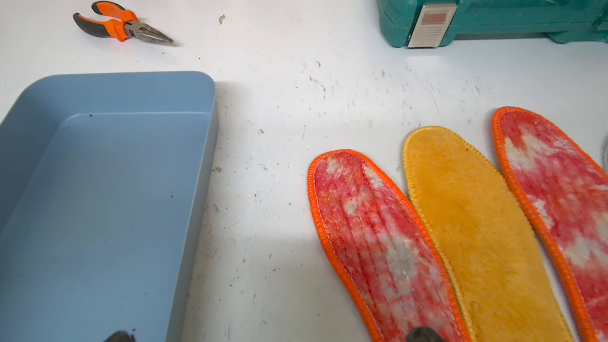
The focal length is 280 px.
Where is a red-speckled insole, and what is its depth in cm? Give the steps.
Location: (377, 244)
Endpoints: (356, 304), (442, 267)
Size in the image = √((442 - 356)² + (304 - 267)²) = 94 px
Physical size ≈ 6.4 cm
Distance = focal length · physical size / size in the image = 280 · 6.4 / 94 = 19.1 cm
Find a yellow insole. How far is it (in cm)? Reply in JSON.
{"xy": [463, 199], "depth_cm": 21.7}
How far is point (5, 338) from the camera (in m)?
0.195
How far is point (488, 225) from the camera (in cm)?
20.5
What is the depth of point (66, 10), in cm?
42.0
